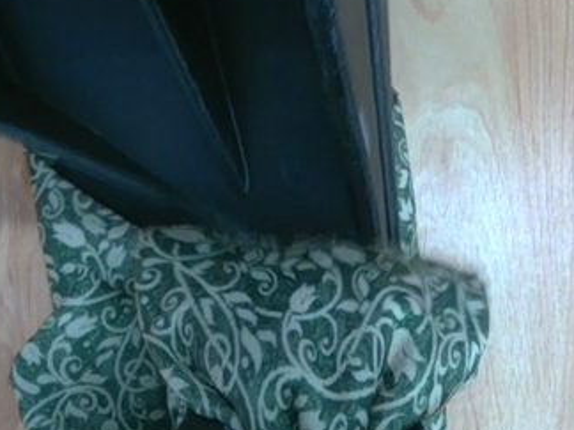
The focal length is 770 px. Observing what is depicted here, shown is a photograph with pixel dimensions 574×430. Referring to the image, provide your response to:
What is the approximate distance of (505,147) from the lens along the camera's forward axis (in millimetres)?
170

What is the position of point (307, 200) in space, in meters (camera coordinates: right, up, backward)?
(0.003, 0.002, -0.119)

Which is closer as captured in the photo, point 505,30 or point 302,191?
point 302,191

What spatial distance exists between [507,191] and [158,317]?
3.42 inches

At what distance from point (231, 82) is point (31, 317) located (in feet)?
0.299

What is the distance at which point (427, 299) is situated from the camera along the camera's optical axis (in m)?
0.118

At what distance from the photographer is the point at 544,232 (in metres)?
0.167

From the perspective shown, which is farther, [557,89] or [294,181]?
[557,89]

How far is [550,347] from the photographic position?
0.163m

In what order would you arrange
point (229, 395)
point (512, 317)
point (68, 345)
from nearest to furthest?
point (229, 395)
point (68, 345)
point (512, 317)

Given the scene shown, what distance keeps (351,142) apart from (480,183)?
0.229 ft

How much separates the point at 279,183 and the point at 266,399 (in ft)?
0.107

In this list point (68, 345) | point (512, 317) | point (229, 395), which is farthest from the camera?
point (512, 317)

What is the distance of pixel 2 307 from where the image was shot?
0.170 metres

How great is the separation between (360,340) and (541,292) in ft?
0.234

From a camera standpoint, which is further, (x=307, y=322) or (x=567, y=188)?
(x=567, y=188)

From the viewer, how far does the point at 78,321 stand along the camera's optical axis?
13.3cm

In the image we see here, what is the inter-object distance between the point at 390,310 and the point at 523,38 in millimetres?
89

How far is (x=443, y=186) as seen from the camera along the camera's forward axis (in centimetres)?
16.9

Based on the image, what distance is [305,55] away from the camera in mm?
97

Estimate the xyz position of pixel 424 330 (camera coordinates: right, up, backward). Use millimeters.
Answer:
(21, -18, -114)

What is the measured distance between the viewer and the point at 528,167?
0.169 m

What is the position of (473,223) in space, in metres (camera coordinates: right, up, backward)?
(0.041, -0.002, -0.168)
